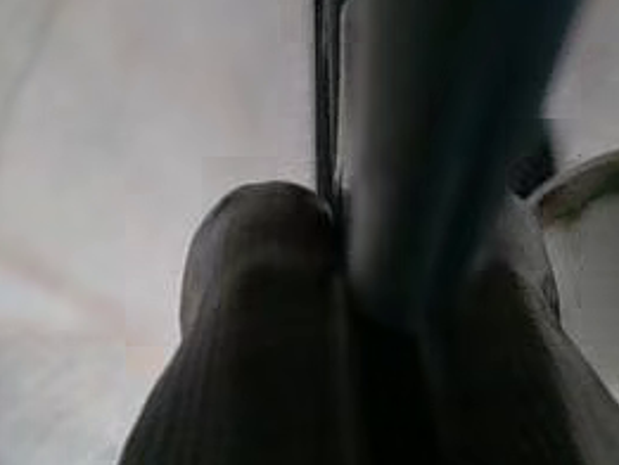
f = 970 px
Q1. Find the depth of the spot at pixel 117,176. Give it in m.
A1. 0.659

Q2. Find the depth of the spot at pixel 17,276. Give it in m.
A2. 0.688

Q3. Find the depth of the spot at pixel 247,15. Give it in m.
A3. 0.625

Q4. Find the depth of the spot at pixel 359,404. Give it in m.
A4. 0.063

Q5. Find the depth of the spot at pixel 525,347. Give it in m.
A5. 0.067

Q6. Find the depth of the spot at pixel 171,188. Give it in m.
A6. 0.656

